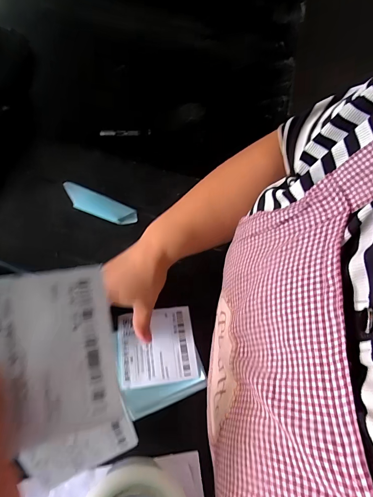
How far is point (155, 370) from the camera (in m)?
0.417
